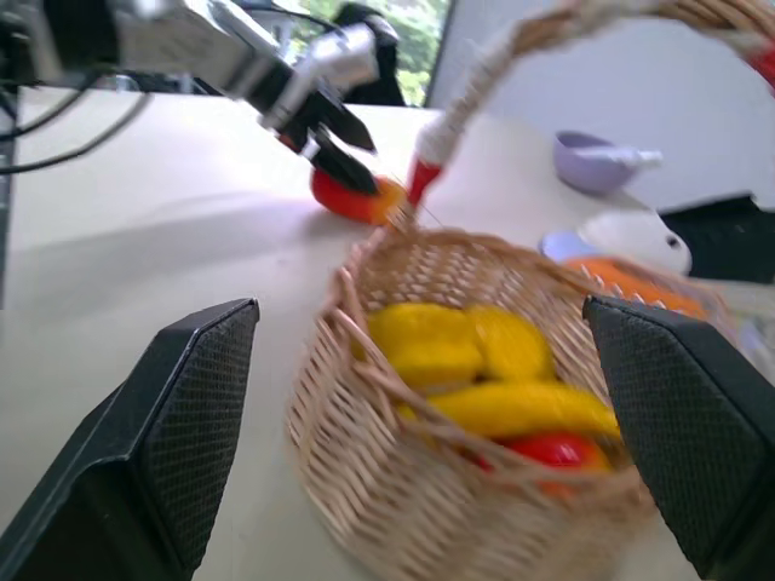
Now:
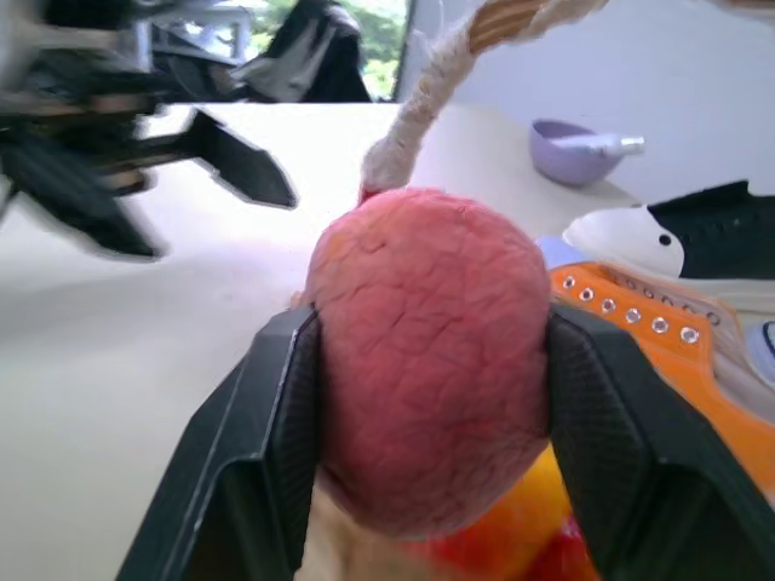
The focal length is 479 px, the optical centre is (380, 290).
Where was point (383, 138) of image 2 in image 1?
[435, 122]
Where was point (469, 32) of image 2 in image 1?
[512, 38]
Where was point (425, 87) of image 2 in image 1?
[475, 84]
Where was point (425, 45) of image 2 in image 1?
[474, 49]
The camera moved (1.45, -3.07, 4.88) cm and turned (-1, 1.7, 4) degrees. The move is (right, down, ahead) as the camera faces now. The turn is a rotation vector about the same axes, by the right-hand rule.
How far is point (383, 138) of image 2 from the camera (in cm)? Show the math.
In image 1: (435, 122)
Lens distortion: small
With the camera's turn undone = (435, 122) rotated by (1, -1.7, -4) degrees = (409, 110)
Disparity in y = 110 - 138 = -28 px
Pixels from centre = 110 - 290 = -180 px
Depth = (focal length · move down - pixels from centre · move ahead) / disparity = (479 · (-3.07) - (-180) · 4.88) / (-28) = (-1470.53 - (-878.4)) / (-28) = -592.13 / (-28) = 21.1 cm
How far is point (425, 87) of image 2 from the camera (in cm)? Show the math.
In image 1: (475, 84)
Lens distortion: small
With the camera's turn undone = (475, 84) rotated by (1, -1.7, -4) degrees = (446, 69)
Disparity in x = 446 - 425 = 21 px
Pixels from centre = 446 - 380 = 66 px
Depth = (focal length · move right - pixels from centre · move ahead) / disparity = (479 · 1.45 - 66 · 4.88) / 21 = (694.55 - 322.08) / 21 = 372.47 / 21 = 17.7 cm
